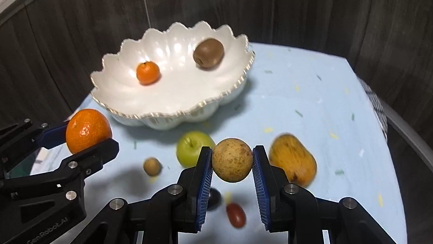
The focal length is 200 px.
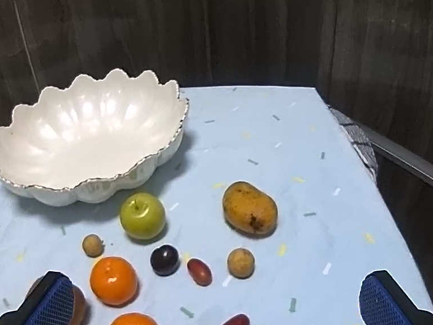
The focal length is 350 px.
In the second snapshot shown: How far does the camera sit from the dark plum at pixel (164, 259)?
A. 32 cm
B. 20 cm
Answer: A.
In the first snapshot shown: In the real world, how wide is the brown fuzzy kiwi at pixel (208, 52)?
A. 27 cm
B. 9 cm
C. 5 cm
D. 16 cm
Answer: C.
